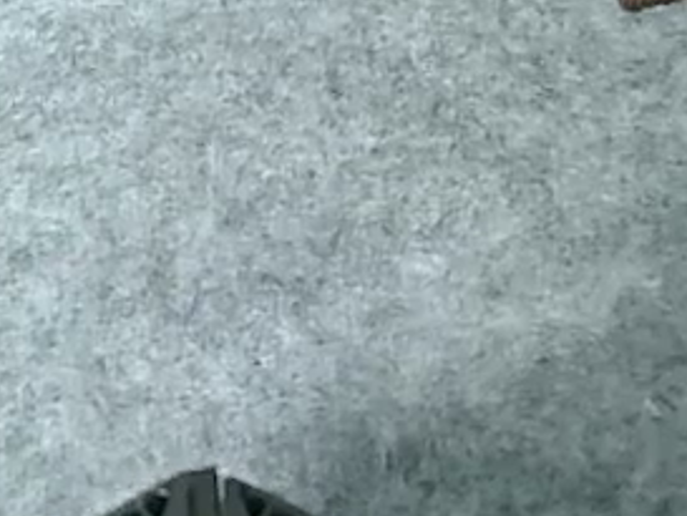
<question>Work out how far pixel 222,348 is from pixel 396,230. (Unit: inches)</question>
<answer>1.3 inches.</answer>
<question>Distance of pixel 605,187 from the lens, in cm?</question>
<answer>17.9 centimetres.</answer>
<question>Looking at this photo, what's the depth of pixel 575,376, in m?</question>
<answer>0.168 metres.</answer>
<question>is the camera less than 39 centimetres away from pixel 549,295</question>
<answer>Yes.</answer>
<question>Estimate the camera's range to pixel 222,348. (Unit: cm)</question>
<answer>17.5 centimetres.</answer>
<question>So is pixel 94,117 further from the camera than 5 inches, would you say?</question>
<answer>Yes.</answer>
